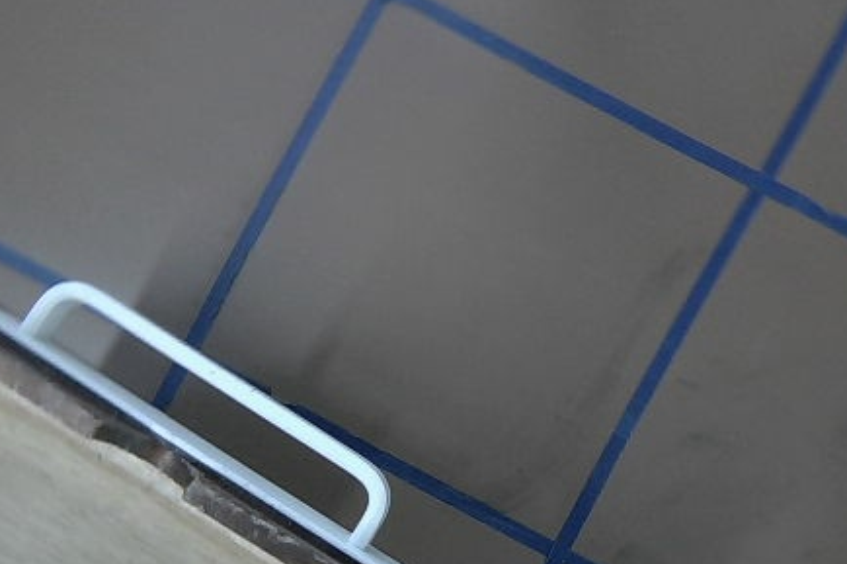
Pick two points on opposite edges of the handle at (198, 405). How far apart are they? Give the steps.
True size ≈ 16.8 cm
Edge pixels: (35, 303), (382, 522)
Size in the image = √((382 - 35)² + (522 - 303)²) = 410 px
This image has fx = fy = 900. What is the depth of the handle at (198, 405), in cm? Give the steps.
Distance from the camera = focal length × true size / size in the image = 900 × 16.8 / 410 = 36.9 cm
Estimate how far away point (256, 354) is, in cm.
52.6
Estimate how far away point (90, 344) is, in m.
0.531
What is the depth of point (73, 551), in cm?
40.5
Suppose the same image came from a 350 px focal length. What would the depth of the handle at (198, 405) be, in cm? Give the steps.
Distance from the camera = focal length × true size / size in the image = 350 × 16.8 / 410 = 14.3 cm
